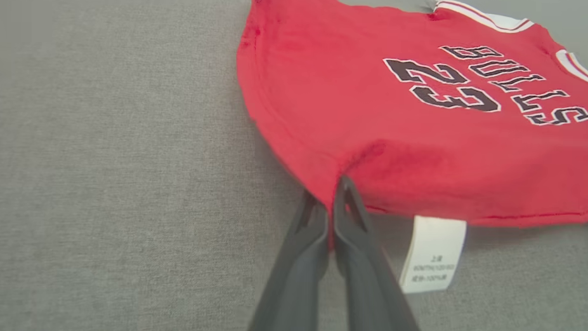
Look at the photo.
- estimated depth of pixel [562, 286] (metres): 0.199
- pixel [80, 96] to pixel [562, 286] dist (metres): 0.373
- pixel [22, 100] depth value (metres): 0.229
- closer to viewer pixel [415, 97] vs pixel [222, 213]: pixel [222, 213]
